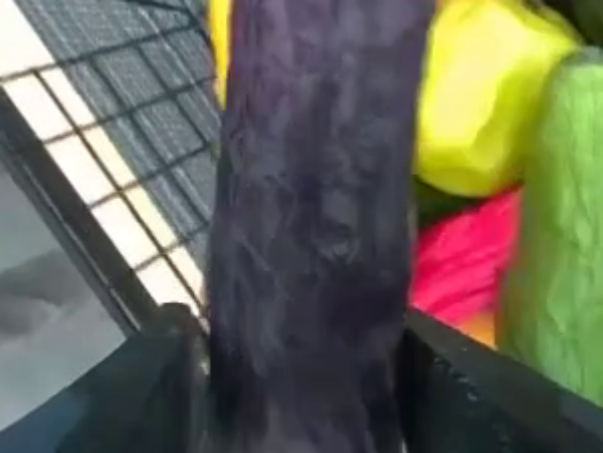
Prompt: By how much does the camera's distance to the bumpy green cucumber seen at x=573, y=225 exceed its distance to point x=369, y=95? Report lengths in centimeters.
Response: 9.8 cm

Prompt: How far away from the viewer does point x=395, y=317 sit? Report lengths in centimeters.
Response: 9.4 cm

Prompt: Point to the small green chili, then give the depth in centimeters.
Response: I'd need a view that shows the small green chili, and this one doesn't.

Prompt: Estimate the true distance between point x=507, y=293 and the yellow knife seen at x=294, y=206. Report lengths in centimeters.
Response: No yellow knife in view, so I can't say.

